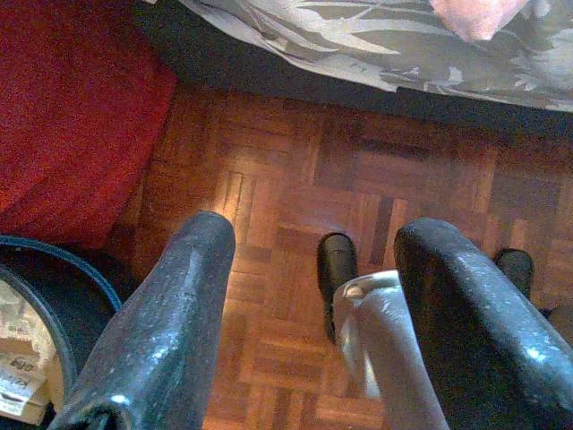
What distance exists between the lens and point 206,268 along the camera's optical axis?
72mm

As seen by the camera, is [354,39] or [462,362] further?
[354,39]

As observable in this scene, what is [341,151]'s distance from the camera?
2.143ft

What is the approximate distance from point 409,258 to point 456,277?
0.083 ft

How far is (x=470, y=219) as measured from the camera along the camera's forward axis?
659 millimetres

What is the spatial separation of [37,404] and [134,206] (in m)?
0.325

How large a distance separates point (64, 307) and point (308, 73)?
1.342 feet

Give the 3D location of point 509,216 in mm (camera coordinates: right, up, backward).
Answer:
(416, -4, -660)

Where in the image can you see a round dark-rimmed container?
[35,313]

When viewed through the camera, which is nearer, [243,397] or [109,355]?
[109,355]

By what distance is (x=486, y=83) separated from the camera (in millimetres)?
412

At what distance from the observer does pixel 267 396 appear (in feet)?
2.164

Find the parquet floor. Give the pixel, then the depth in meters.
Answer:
(295, 178), 0.654 meters

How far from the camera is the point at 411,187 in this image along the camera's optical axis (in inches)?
25.76

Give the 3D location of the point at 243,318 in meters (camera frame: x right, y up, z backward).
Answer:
(-0.077, -0.191, -0.658)

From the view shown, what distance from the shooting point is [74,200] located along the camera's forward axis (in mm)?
484

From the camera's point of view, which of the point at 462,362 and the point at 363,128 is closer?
the point at 462,362

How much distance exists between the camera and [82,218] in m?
0.521

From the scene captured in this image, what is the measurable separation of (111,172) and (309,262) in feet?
1.179
